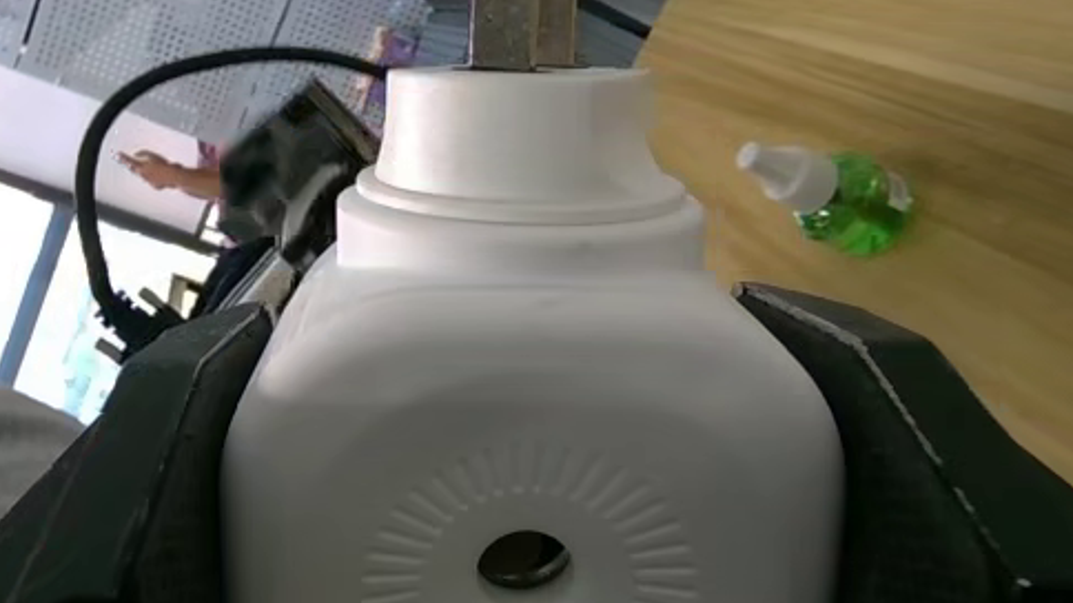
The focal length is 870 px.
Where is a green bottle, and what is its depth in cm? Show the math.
Position in the image: (847, 202)
Edge pixels: (739, 156), (903, 223)
Apparent span = sqrt((903 - 739)**2 + (223 - 156)**2) = 177 px
Physical span ~ 8.2 cm
Distance = focal length * physical span / apparent span = 870 * 8.2 / 177 = 40.3 cm
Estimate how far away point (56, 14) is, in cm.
146.8
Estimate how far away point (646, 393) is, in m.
0.072
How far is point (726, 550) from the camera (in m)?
0.075
